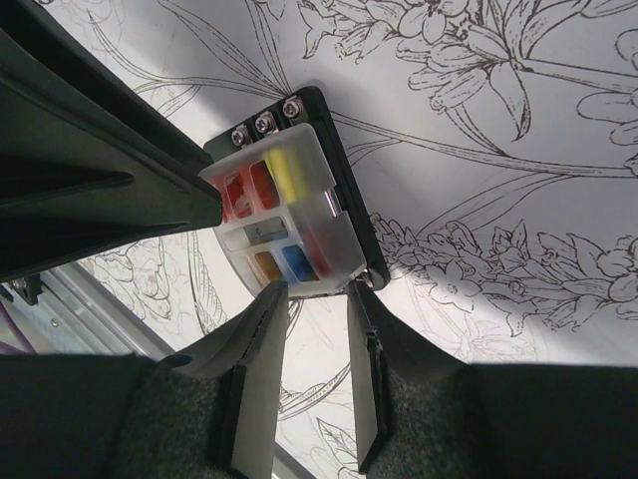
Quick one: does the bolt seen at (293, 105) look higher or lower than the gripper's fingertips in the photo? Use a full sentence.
In the photo, the bolt seen at (293, 105) appears higher than the gripper's fingertips.
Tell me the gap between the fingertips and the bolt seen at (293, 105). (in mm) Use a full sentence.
Measured from the fingertips, the bolt seen at (293, 105) is 69 millimeters away.
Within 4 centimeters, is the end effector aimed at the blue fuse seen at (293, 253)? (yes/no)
Yes
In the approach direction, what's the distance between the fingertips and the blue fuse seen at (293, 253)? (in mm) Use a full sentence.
Along the gripper's pointing direction, the blue fuse seen at (293, 253) lies ahead of the fingertips by 6 millimeters.
